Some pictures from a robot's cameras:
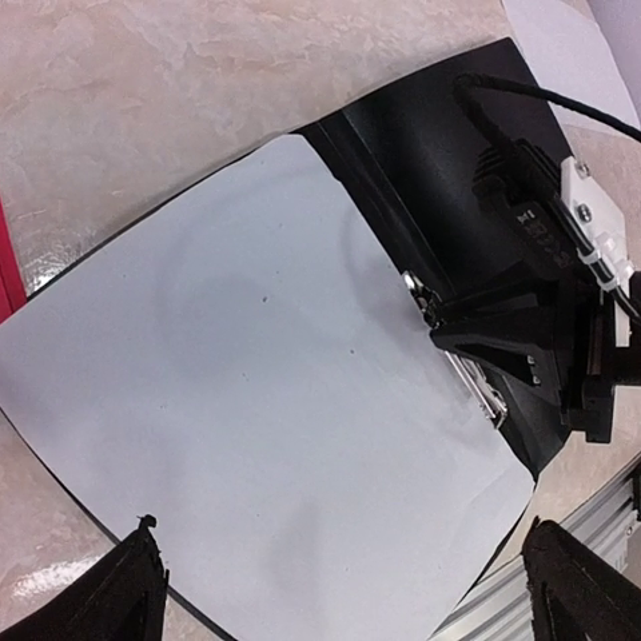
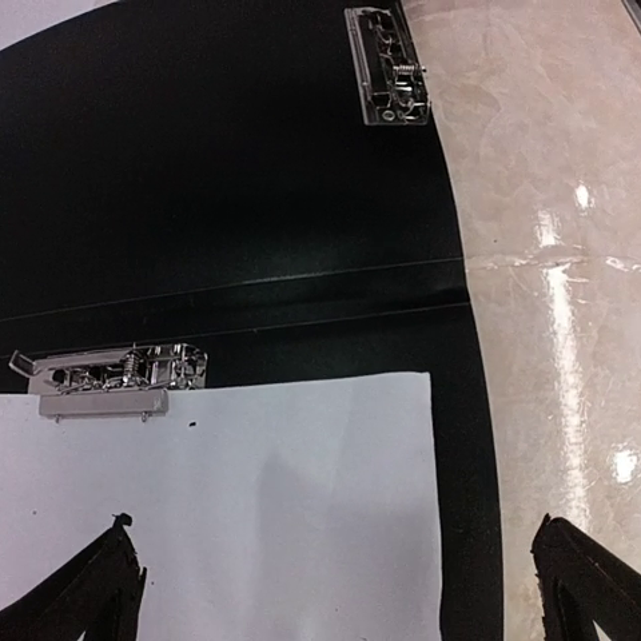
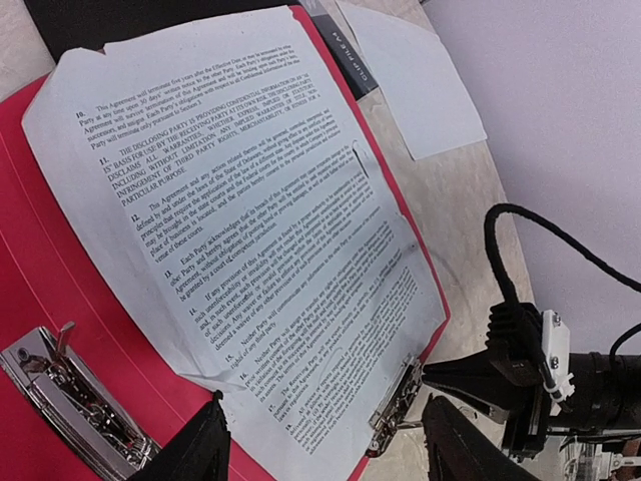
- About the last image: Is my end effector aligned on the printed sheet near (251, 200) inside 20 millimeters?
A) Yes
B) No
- B
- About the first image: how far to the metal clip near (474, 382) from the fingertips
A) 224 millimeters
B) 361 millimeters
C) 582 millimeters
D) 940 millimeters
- A
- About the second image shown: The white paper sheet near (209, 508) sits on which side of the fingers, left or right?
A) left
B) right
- A
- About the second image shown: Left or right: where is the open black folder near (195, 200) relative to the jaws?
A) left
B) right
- A
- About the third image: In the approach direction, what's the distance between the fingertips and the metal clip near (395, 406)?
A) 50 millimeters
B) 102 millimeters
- B
